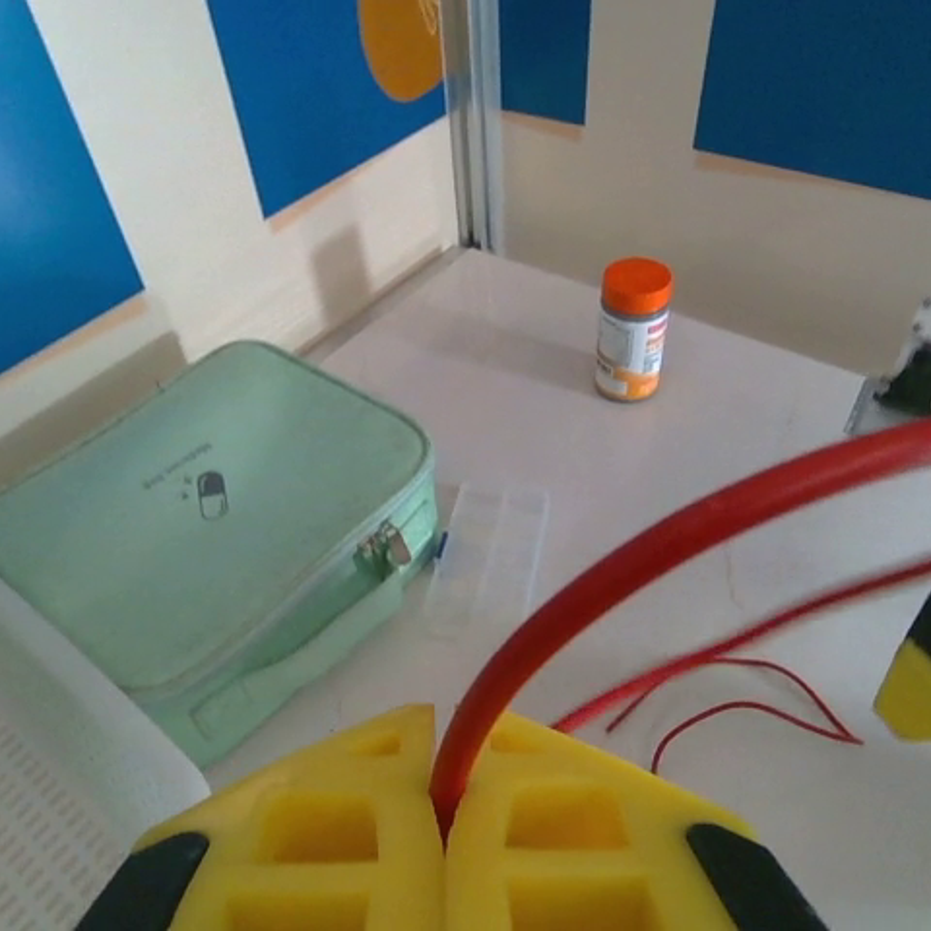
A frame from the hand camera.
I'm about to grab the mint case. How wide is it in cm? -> 24 cm
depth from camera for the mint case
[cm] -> 45 cm
